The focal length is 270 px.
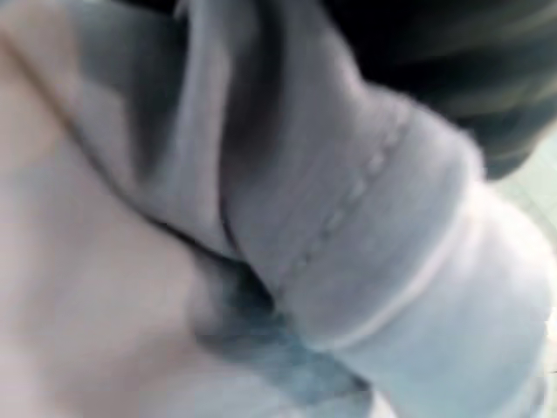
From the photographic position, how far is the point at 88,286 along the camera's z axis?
48 mm

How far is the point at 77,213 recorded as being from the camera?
49 millimetres

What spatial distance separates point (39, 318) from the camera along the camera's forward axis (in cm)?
4.4

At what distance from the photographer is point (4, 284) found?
0.04 metres

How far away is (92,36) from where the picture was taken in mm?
49

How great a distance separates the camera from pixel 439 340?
0.04 m

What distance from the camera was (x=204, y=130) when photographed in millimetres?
47

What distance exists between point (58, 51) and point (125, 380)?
0.06 meters

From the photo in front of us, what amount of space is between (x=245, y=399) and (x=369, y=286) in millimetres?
33

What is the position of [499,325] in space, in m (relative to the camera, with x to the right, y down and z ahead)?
(0.036, 0.019, 0.043)

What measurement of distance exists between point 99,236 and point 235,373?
36 millimetres

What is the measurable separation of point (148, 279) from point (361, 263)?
0.129 ft

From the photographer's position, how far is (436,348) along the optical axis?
0.04 metres

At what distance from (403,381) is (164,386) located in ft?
0.14

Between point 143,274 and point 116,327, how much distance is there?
0.01 metres

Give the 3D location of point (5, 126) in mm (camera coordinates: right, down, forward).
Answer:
(-43, -13, 44)

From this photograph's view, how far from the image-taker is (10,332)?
0.138ft

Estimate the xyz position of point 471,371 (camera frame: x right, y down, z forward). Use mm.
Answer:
(32, 27, 43)
